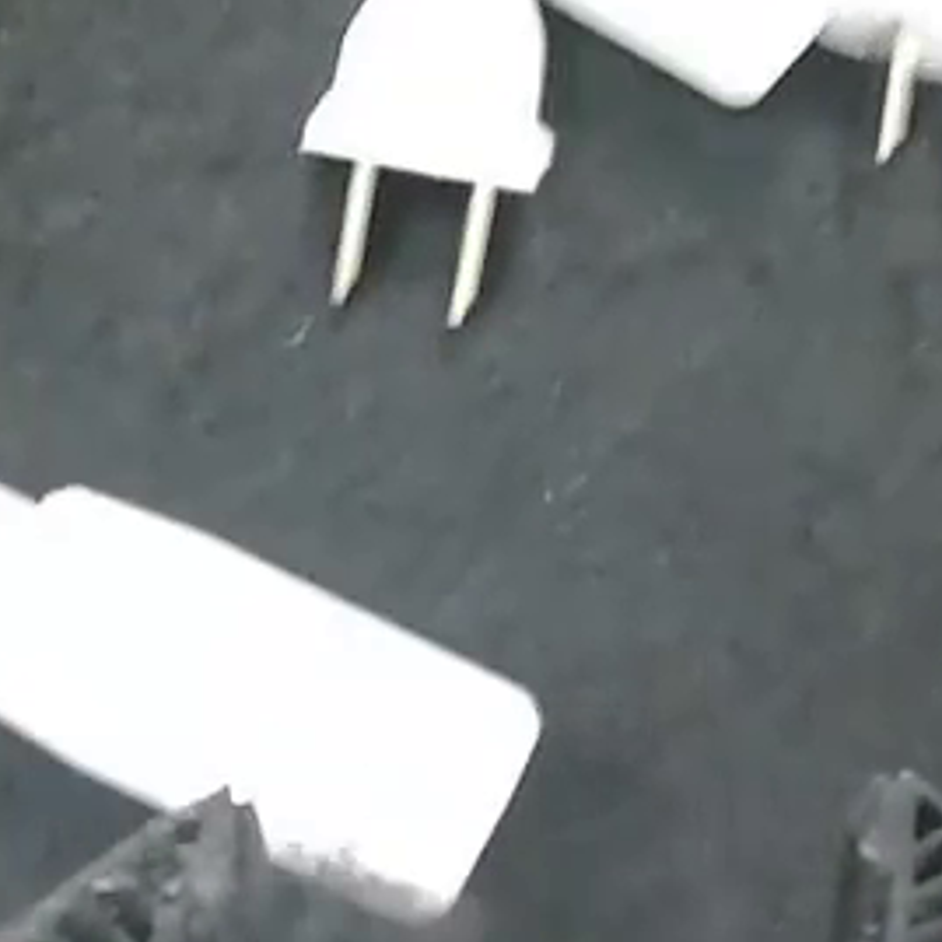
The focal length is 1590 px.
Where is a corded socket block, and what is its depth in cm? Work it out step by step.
Position in the image: (236, 691)
Opposite edges: (159, 806), (277, 567)
Apparent size = √((277 − 159)² + (806 − 567)²) = 267 px
True size ≈ 2.5 cm
Distance from the camera = focal length × true size / apparent size = 1590 × 2.5 / 267 = 14.9 cm
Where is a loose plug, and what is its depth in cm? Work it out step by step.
Position in the image: (435, 75)
Opposite edges: (347, 26), (541, 97)
Apparent size = √((541 − 347)² + (97 − 26)²) = 207 px
True size ≈ 2.1 cm
Distance from the camera = focal length × true size / apparent size = 1590 × 2.1 / 207 = 16.1 cm
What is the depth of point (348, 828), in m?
0.142
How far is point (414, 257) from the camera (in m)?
0.173
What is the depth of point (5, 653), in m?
0.146
